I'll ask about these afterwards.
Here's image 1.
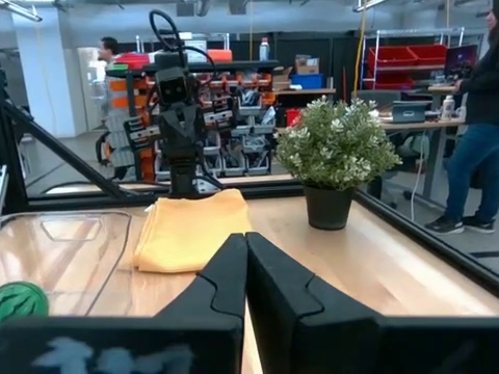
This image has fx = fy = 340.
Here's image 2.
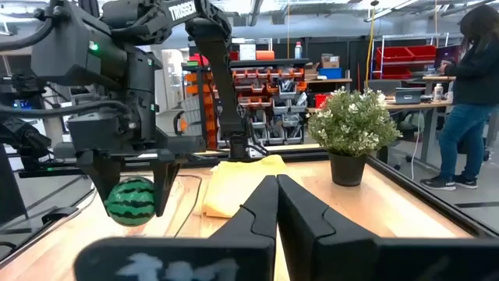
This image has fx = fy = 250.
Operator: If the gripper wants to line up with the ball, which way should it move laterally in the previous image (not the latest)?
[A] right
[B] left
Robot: B
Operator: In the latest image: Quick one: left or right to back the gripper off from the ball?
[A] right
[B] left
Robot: A
